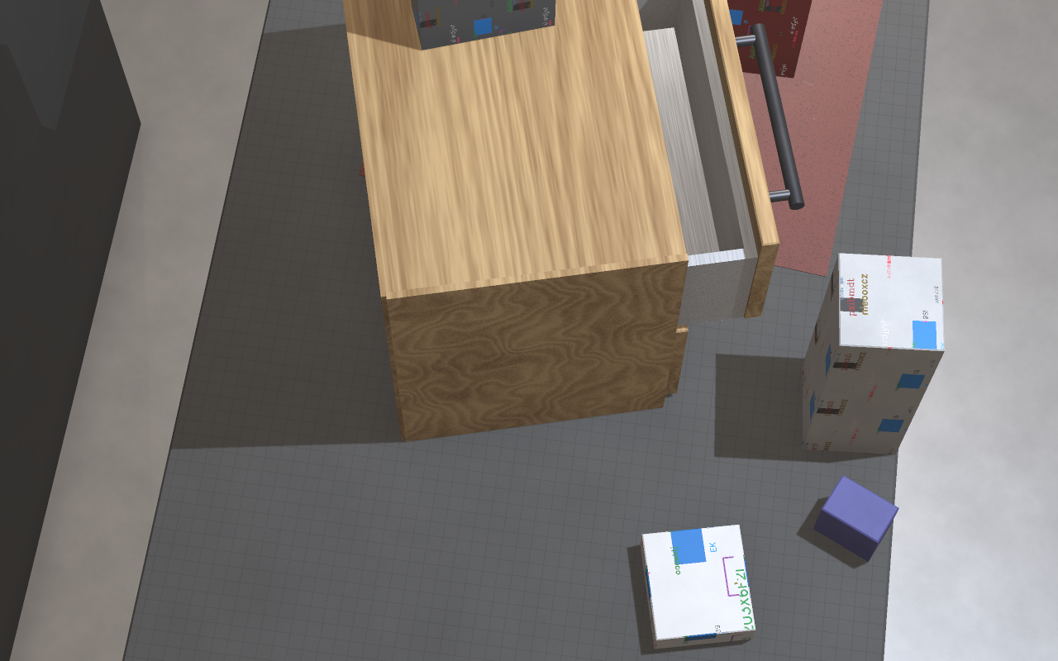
Distance of the block at (855, 518) from camera < 3 metres?
Yes
How far away from the viewer does the box at (872, 352) sit, in metres? Round it.
1.4 metres
What's the distance from my viewpoint to point (905, 454), in metres? Round it.
2.3 metres
